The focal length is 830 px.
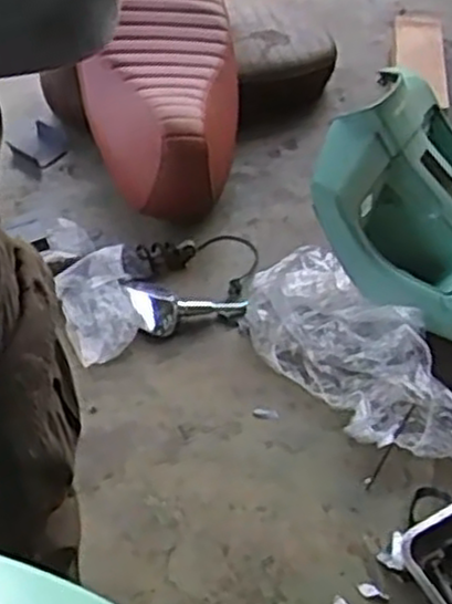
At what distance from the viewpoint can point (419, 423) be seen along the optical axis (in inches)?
48.91

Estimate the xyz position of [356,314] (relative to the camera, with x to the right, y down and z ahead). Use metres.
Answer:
(0.215, 0.021, 1.365)

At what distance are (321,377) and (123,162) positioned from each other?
0.547 meters

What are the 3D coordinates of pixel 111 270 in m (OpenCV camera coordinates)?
(-0.198, -0.055, 1.436)

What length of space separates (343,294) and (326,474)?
1.023 ft

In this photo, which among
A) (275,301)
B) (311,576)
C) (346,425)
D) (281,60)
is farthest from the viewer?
(281,60)

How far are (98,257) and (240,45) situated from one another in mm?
647

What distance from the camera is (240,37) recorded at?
5.997ft

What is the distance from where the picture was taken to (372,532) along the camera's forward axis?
1172mm

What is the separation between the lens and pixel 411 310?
1.315m

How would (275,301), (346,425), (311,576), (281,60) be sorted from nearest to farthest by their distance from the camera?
(311,576)
(346,425)
(275,301)
(281,60)

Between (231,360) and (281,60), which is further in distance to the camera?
(281,60)

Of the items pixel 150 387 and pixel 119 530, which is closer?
pixel 119 530

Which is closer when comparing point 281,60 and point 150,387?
point 150,387

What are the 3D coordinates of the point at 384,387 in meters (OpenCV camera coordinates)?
(0.246, 0.133, 1.291)

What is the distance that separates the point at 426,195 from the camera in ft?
4.552

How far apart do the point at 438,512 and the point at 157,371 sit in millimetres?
492

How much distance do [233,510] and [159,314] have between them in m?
0.381

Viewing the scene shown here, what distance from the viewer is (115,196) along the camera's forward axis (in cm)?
161.3

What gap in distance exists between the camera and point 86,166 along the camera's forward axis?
1684 mm

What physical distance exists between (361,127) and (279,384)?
1.430 feet

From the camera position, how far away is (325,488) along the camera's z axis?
48.23 inches

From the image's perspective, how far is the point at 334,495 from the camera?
1.217 metres
